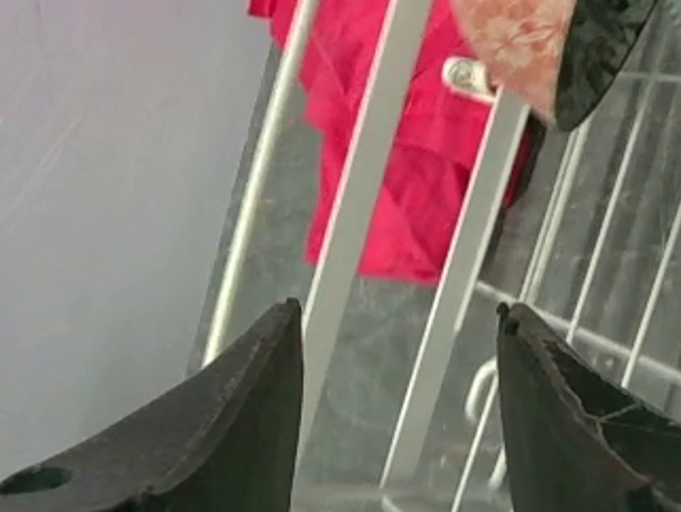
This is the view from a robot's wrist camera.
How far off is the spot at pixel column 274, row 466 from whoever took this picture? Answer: 4.5 inches.
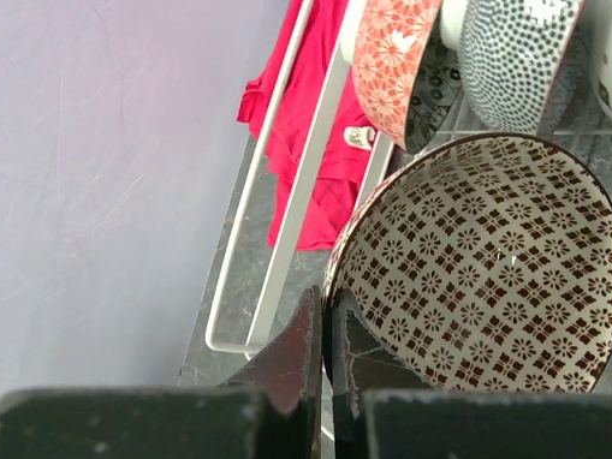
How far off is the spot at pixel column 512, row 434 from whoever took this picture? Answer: 1.2 inches.
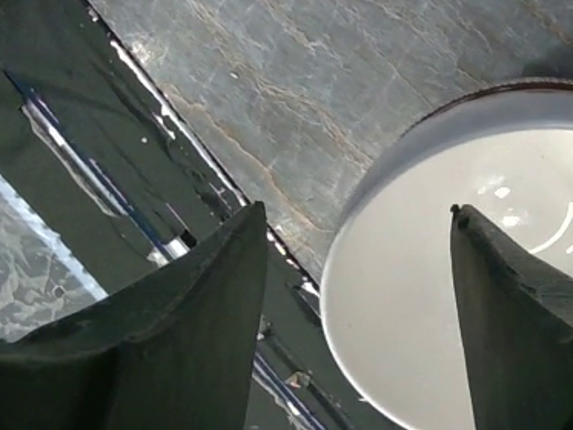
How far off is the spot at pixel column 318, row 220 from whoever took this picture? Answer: 11.0 inches.
